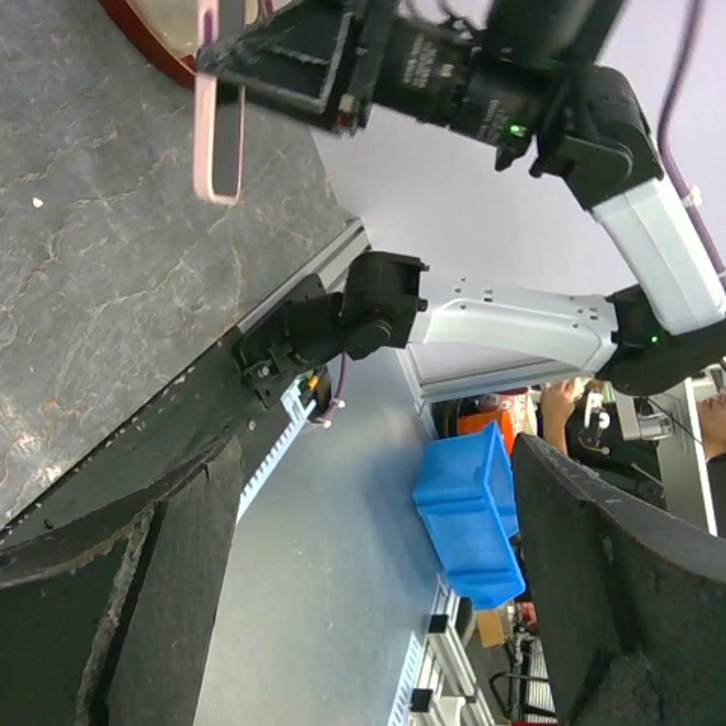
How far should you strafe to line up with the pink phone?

left: 9.7cm

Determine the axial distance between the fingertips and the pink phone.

27.2cm

